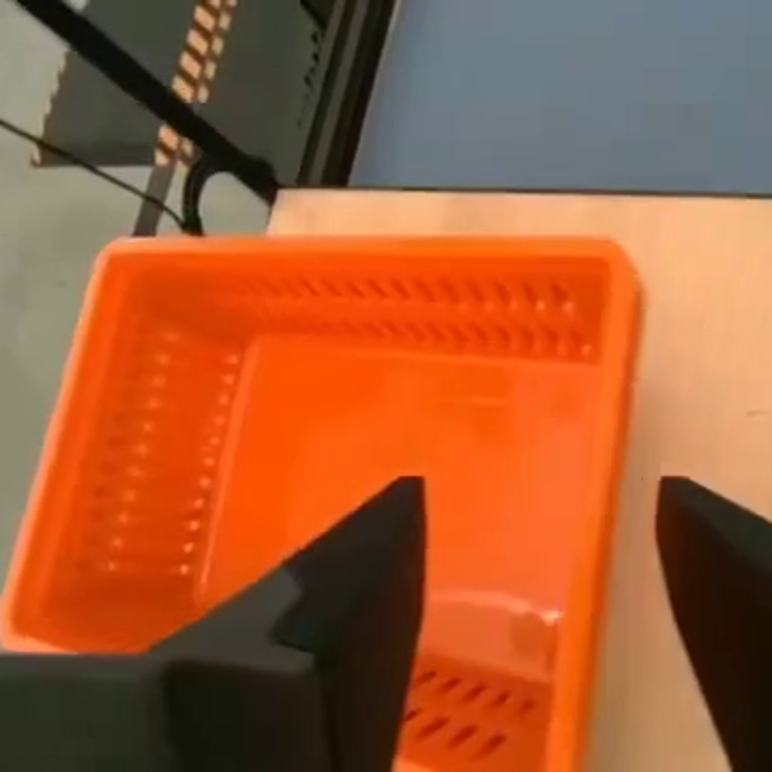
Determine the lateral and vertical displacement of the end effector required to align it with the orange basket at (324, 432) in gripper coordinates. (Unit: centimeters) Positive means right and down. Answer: -6, 4
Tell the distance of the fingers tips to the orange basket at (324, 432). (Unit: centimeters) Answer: 14
